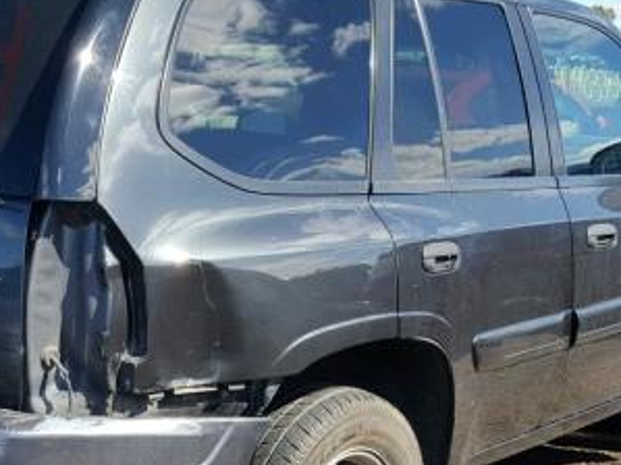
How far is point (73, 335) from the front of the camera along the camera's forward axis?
2.71 metres

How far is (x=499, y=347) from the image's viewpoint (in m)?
3.90

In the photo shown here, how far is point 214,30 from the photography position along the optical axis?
3124mm

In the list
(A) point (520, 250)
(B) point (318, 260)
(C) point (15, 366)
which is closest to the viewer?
(C) point (15, 366)

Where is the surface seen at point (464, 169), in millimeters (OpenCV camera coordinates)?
(457, -187, 3859)

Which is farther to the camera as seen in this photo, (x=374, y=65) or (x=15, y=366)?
(x=374, y=65)

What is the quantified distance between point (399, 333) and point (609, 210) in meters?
1.37

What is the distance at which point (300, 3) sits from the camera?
11.1ft

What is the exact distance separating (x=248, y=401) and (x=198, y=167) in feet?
1.91

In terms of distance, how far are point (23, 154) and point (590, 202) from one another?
2289 millimetres

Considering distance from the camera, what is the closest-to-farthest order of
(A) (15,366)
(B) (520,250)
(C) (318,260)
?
(A) (15,366) → (C) (318,260) → (B) (520,250)

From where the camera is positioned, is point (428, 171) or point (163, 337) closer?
point (163, 337)

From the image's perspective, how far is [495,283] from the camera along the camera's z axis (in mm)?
3856

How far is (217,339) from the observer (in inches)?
115

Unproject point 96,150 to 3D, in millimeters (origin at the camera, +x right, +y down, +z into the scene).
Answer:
(-471, -181, 2761)

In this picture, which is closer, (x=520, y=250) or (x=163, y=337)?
(x=163, y=337)

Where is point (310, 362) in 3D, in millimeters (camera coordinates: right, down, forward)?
(0, 324, 3150)

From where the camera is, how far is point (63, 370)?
2710 millimetres

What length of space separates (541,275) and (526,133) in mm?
472

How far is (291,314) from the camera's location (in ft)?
10.1

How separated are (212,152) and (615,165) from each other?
2.12 metres

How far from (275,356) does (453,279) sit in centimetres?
80

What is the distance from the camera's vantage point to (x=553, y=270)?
4.14 m
